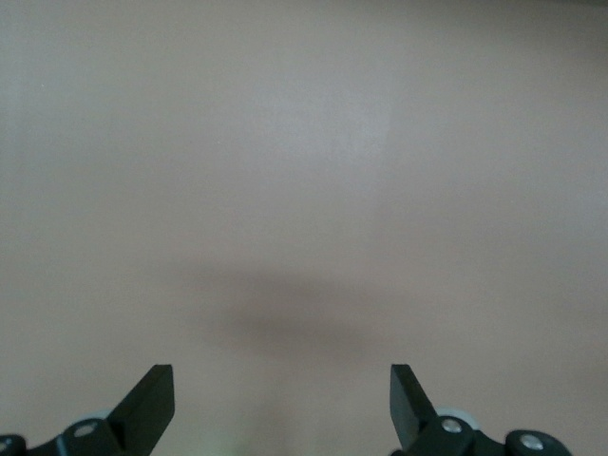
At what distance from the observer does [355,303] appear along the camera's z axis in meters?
0.629

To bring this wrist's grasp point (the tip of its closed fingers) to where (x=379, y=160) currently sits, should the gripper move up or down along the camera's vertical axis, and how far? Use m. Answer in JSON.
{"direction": "up", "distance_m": 0.180}

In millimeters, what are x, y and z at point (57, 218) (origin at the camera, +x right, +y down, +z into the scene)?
(-432, -24, 632)

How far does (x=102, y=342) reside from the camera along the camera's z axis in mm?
655

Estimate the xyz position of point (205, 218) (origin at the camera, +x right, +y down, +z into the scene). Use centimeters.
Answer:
(-17.1, -2.4, 62.2)

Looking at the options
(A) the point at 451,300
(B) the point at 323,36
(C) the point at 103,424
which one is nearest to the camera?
(C) the point at 103,424

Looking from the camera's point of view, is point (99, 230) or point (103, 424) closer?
point (103, 424)

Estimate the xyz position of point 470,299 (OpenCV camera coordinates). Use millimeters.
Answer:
(277, 114, 620)

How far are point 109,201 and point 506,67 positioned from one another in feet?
2.250

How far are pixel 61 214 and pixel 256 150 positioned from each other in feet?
1.172

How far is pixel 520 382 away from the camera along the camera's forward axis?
63.2 cm

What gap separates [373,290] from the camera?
0.625m

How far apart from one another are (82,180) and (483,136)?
0.671 metres

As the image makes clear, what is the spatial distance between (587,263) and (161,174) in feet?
2.384

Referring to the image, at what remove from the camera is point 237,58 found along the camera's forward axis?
23.20 inches

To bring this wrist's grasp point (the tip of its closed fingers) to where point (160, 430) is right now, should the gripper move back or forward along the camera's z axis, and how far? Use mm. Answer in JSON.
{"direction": "back", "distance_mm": 27}

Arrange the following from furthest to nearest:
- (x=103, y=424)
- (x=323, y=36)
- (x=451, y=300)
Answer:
(x=451, y=300) > (x=323, y=36) > (x=103, y=424)

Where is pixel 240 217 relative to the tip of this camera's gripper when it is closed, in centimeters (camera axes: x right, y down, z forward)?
(-10.1, -8.8, 45.5)

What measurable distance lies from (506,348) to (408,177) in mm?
339

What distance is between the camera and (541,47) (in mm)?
569

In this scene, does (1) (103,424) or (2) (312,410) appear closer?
(1) (103,424)

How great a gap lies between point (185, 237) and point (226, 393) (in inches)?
11.39

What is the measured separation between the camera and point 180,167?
614 mm

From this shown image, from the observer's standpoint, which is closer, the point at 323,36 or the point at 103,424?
the point at 103,424

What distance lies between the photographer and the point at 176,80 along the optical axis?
59.7 centimetres

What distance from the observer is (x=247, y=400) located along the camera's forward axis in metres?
0.656

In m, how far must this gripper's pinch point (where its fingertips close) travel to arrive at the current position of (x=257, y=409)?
0.561
